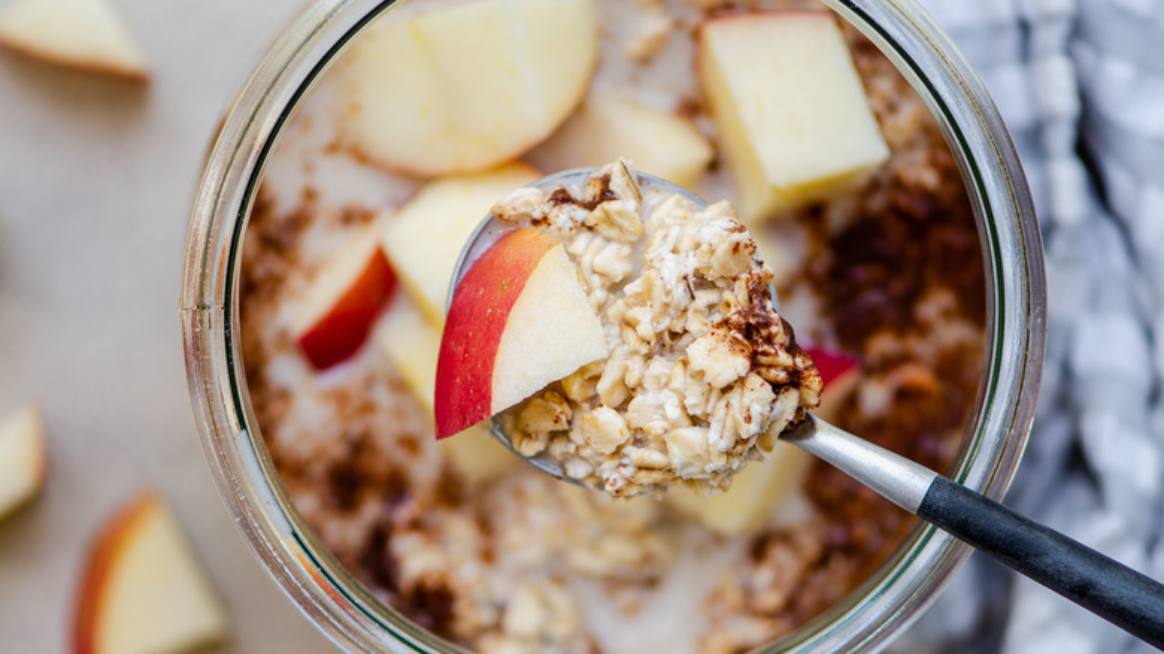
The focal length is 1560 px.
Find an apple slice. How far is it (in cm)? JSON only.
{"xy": [512, 330], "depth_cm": 18.2}
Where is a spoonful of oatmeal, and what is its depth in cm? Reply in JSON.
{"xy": [620, 338], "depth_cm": 18.2}
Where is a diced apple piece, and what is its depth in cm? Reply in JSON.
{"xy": [785, 106], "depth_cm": 20.8}
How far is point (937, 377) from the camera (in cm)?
22.5
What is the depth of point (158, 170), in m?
0.23
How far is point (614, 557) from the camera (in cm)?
22.1
